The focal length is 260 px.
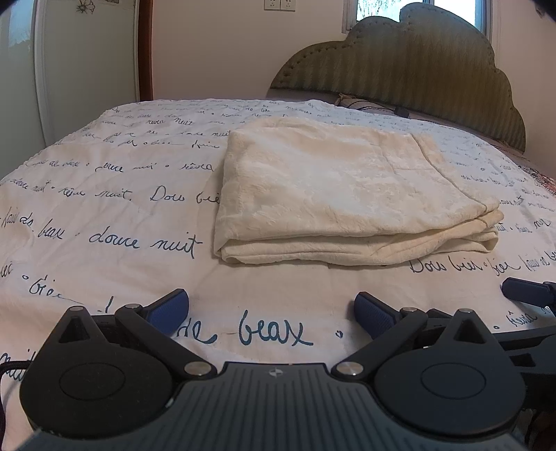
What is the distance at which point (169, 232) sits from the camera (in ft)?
0.617

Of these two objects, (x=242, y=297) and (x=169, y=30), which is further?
(x=169, y=30)

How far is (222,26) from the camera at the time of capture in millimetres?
1091

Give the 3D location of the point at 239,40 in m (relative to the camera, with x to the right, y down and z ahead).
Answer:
(-0.198, -1.082, 1.152)

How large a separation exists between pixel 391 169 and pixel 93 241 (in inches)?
11.65

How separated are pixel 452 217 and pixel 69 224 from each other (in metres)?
0.342

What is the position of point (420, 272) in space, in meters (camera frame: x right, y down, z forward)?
(0.110, 0.030, 0.172)

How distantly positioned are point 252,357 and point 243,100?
27.10 inches

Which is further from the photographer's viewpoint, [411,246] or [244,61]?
[244,61]

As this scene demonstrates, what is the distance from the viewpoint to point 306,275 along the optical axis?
0.163 meters

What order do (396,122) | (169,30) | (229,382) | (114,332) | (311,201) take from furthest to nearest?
1. (169,30)
2. (396,122)
3. (311,201)
4. (114,332)
5. (229,382)

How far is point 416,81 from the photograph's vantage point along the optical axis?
1.197 metres

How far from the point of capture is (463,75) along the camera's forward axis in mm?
1112

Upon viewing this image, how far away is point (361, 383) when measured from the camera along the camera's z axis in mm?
55

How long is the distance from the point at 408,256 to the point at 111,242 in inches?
8.84

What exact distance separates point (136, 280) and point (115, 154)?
0.248 meters

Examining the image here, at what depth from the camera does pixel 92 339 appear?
62 mm

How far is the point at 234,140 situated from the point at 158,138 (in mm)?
199

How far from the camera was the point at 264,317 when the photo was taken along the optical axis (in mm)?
137

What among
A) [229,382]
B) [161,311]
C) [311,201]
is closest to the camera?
[229,382]

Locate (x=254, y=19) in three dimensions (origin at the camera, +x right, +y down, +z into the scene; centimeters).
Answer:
(-11.6, -119.0, 107.4)

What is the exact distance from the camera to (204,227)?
0.197 meters

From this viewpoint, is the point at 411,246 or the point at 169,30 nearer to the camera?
the point at 411,246
